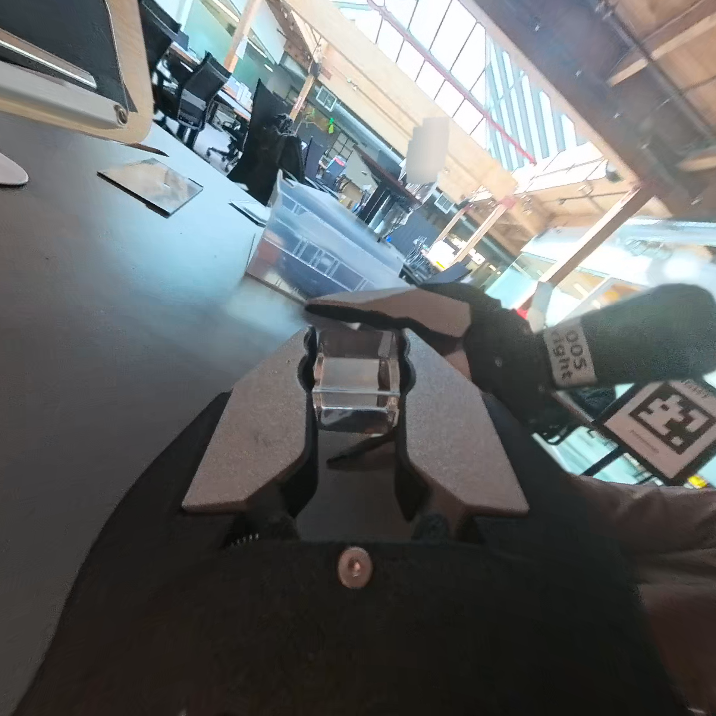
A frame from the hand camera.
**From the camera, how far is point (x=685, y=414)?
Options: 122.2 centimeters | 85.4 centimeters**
85.4 centimeters

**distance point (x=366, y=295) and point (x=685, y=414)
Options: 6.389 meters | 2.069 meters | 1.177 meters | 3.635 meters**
1.177 meters

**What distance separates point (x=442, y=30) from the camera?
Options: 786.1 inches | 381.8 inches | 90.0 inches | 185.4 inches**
185.4 inches

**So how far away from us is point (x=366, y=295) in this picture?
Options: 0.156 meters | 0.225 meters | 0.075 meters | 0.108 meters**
0.156 meters

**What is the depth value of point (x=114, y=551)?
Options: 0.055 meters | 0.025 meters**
0.055 meters

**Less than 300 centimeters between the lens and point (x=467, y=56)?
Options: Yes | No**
No

